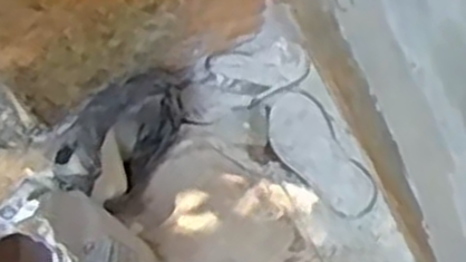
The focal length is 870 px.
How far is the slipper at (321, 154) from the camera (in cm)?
165.3
